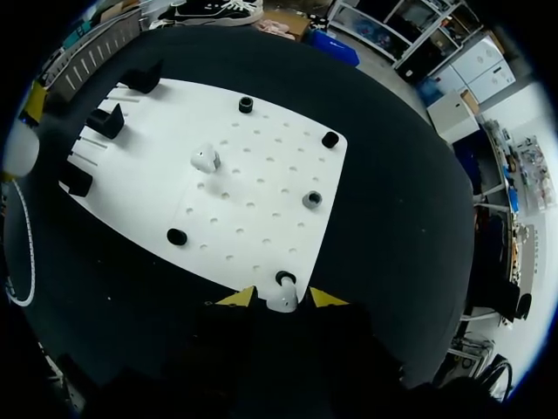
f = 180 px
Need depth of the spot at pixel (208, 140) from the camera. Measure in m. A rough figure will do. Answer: It's roughly 0.13 m from the lens.
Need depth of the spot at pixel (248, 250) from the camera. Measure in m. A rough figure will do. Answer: It's roughly 0.13 m from the lens.
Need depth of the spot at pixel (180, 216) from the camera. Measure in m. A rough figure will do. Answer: It's roughly 0.12 m from the lens.
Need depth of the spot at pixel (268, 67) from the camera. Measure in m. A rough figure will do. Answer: It's roughly 0.17 m from the lens.
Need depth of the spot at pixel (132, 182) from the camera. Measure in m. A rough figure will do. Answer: It's roughly 0.11 m from the lens.
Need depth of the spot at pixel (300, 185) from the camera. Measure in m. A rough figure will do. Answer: It's roughly 0.14 m from the lens.
